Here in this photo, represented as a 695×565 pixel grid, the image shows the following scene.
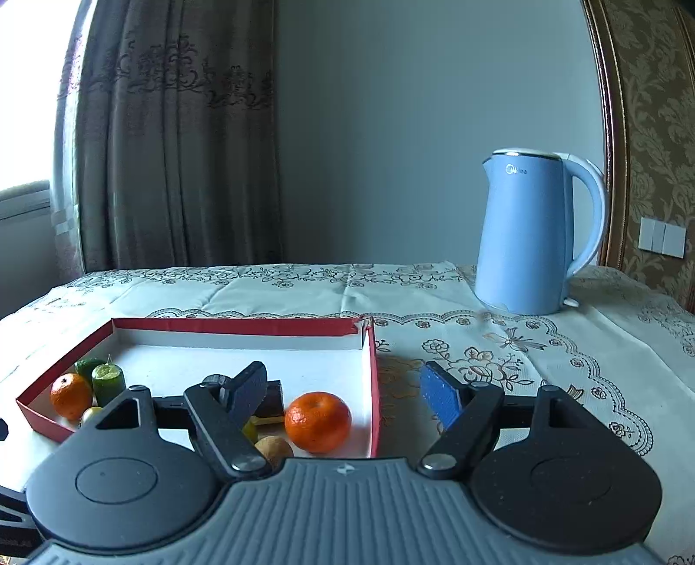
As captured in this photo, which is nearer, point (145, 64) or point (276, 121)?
point (145, 64)

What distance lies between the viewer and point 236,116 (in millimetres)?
1109

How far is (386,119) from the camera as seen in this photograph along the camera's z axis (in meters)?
1.06

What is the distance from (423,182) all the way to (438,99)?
31.1 centimetres

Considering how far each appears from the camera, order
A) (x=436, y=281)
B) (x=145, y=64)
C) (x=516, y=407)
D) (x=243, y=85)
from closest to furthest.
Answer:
(x=516, y=407) → (x=436, y=281) → (x=145, y=64) → (x=243, y=85)

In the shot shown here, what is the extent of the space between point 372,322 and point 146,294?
0.43 m

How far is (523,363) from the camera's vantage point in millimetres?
294

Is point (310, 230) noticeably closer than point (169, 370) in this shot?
No

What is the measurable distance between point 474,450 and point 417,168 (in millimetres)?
1128

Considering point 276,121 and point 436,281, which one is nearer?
point 436,281

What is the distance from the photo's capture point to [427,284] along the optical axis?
53.6 centimetres

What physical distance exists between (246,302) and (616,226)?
0.94 metres

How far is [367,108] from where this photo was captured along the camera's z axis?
1.08 meters

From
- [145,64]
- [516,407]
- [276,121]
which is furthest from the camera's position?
[276,121]

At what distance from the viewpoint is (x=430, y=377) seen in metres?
0.12

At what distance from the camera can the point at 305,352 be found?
332 mm

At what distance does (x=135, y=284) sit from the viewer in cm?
56.0

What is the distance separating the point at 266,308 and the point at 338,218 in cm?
86.5

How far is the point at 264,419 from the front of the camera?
0.22m

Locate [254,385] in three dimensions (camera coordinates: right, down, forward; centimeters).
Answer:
(-3.4, 3.7, 11.7)

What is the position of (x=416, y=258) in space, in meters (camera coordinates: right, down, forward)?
(0.264, -0.115, 1.171)

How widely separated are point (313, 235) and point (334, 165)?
0.980 ft

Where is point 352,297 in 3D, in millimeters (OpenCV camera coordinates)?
(11, 12, 486)
